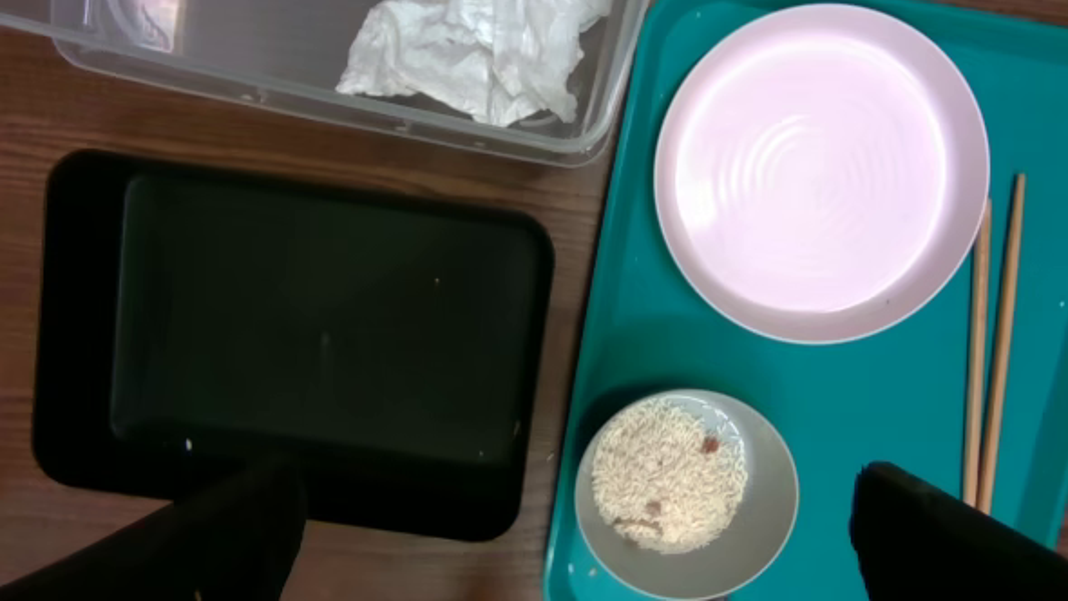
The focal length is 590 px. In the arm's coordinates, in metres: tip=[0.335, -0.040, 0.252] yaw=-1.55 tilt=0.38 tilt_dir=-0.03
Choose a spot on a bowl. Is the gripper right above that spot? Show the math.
Bowl: at (706, 572)
Going straight down, the gripper lands at: (570, 300)
Error right in the picture ≈ 0.078 m
Error up in the picture ≈ -0.153 m
Picture right, in the arm's axes = (cos(yaw), sin(yaw)) = (cos(-1.55), sin(-1.55)) = (0.021, -1.000)
Picture up, in the arm's axes = (-sin(yaw), cos(yaw)) = (1.000, 0.021)
Move = error right * picture right + error up * picture up = 0.078 * (0.021, -1.000) + (-0.153) * (1.000, 0.021) = (-0.151, -0.081) m
Target = tip + move = (0.335, -0.040) + (-0.151, -0.081) = (0.184, -0.121) m
Length of the move = sqrt((-0.151)^2 + (-0.081)^2) = 0.171 m
Lined up (within 0.02 m)? 0.171 >= 0.02, so no
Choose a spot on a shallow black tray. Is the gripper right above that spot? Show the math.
Shallow black tray: at (292, 319)
Going straight down, the gripper lands at: (570, 300)
Error right in the picture ≈ -0.166 m
Error up in the picture ≈ -0.013 m
Picture right, in the arm's axes = (cos(yaw), sin(yaw)) = (cos(-1.55), sin(-1.55)) = (0.021, -1.000)
Picture up, in the arm's axes = (-sin(yaw), cos(yaw)) = (1.000, 0.021)
Move = error right * picture right + error up * picture up = -0.166 * (0.021, -1.000) + (-0.013) * (1.000, 0.021) = (-0.016, 0.166) m
Target = tip + move = (0.335, -0.040) + (-0.016, 0.166) = (0.319, 0.126) m
Length of the move = sqrt((-0.016)^2 + 0.166^2) = 0.167 m
Lined up (within 0.02 m)? 0.167 >= 0.02, so no
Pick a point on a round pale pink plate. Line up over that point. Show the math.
Round pale pink plate: at (822, 151)
Going straight down, the gripper lands at: (570, 300)
Error right in the picture ≈ 0.143 m
Error up in the picture ≈ 0.088 m
Picture right, in the arm's axes = (cos(yaw), sin(yaw)) = (cos(-1.55), sin(-1.55)) = (0.021, -1.000)
Picture up, in the arm's axes = (-sin(yaw), cos(yaw)) = (1.000, 0.021)
Move = error right * picture right + error up * picture up = 0.143 * (0.021, -1.000) + 0.088 * (1.000, 0.021) = (0.091, -0.141) m
Target = tip + move = (0.335, -0.040) + (0.091, -0.141) = (0.426, -0.181) m
Length of the move = sqrt(0.091^2 + (-0.141)^2) = 0.168 m
Lined up already (within 0.02 m)? 0.168 >= 0.02, so no
